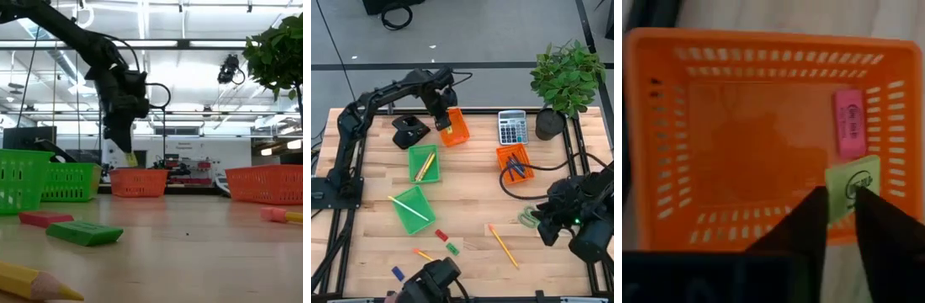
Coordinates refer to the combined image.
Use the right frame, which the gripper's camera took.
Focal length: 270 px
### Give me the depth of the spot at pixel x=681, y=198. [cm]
approximately 17.6 centimetres

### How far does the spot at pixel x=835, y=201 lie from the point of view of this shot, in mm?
approximately 102 millimetres

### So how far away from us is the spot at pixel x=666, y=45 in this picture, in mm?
approximately 141 millimetres

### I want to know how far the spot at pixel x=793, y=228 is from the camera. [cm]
approximately 6.9 centimetres

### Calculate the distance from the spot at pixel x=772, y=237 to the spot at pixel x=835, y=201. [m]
approximately 0.044 metres

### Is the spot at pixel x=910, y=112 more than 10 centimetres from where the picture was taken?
yes

